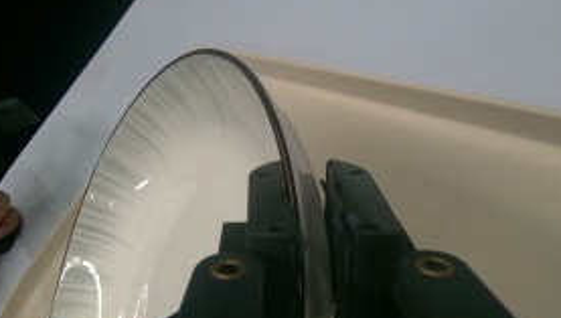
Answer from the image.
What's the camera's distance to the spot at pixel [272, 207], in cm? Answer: Approx. 8.1 centimeters.
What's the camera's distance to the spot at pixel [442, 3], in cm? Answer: Approx. 23.7 centimeters.
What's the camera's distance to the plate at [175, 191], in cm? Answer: Approx. 19.0 centimeters.
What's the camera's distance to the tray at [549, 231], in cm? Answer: Approx. 15.4 centimeters.
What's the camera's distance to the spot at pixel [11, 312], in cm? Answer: Approx. 31.1 centimeters.
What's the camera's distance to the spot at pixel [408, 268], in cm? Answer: Approx. 6.9 centimeters.
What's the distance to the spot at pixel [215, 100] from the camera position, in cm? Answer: Approx. 16.0 centimeters.
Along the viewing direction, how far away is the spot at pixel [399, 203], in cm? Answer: Approx. 19.1 centimeters.
